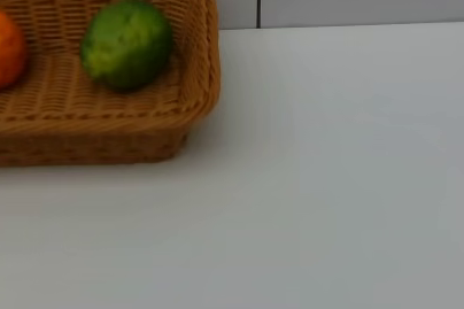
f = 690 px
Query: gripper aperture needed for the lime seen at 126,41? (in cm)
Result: 7.4 cm
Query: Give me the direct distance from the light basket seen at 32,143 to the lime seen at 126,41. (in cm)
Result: 11.6 cm
